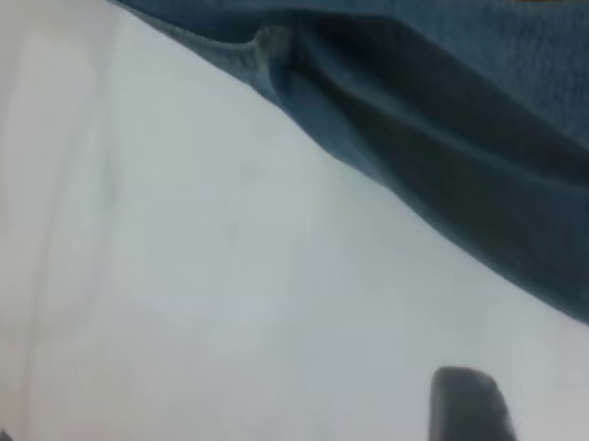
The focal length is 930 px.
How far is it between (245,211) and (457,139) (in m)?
0.115

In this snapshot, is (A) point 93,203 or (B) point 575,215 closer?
(B) point 575,215

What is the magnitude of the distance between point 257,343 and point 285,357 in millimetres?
16

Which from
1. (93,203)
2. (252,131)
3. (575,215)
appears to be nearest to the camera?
(575,215)

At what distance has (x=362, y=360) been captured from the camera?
33.8cm

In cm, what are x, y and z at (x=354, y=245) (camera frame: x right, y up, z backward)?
(2.1, -0.9, -33.1)

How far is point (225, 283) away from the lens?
388 millimetres

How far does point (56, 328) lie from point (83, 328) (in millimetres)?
29

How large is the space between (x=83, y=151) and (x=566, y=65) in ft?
0.907

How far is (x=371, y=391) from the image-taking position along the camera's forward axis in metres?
0.337

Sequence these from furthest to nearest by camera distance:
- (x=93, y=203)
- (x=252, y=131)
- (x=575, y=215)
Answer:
1. (x=93, y=203)
2. (x=252, y=131)
3. (x=575, y=215)

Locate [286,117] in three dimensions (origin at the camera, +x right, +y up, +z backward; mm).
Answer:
(-3, 38, -345)

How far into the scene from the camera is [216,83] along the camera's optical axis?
37.1 cm

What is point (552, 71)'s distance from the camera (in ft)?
0.759

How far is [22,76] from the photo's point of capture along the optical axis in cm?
48.1

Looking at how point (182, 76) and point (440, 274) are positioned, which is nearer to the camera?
point (440, 274)

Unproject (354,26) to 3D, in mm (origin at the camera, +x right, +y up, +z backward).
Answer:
(19, 61, -293)

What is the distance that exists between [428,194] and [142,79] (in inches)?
6.62

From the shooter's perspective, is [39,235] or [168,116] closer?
[168,116]

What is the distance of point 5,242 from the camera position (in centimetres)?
52.2

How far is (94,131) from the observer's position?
17.31 inches

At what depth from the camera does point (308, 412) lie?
36.4 cm

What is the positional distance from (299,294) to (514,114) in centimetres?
12.3
